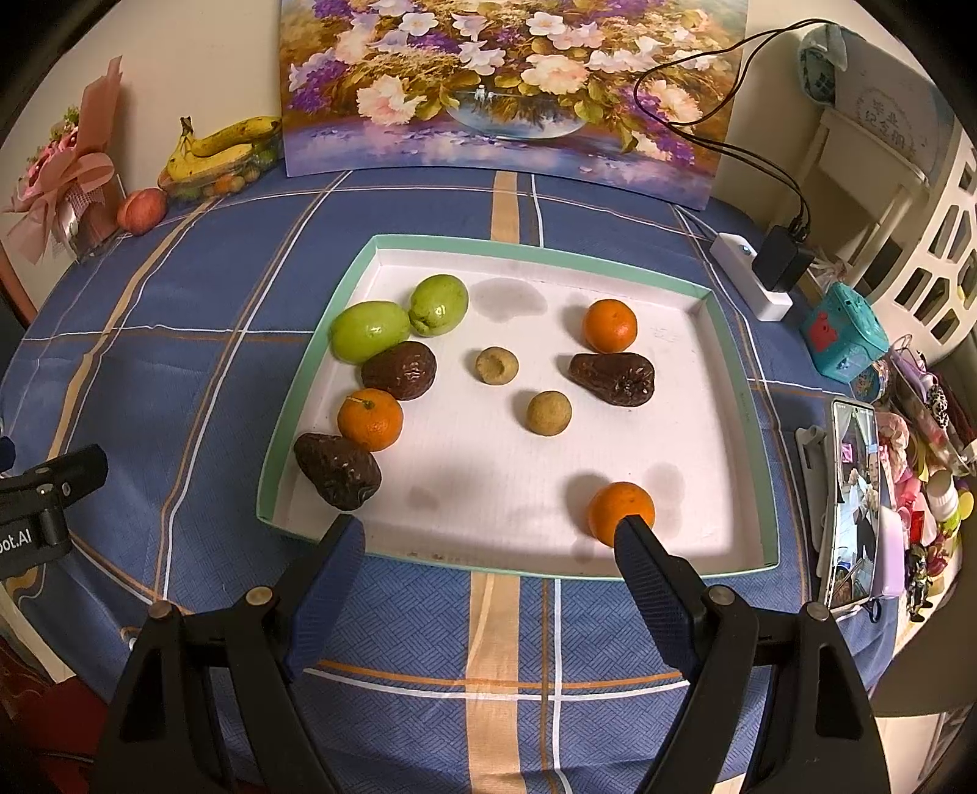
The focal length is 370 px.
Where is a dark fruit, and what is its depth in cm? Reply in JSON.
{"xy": [400, 369], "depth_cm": 20.6}
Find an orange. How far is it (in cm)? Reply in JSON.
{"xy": [370, 419], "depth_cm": 19.0}
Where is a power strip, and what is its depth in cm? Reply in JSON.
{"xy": [748, 279], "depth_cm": 31.0}
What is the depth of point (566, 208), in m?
0.35
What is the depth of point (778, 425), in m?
0.24
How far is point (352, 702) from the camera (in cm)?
13.7
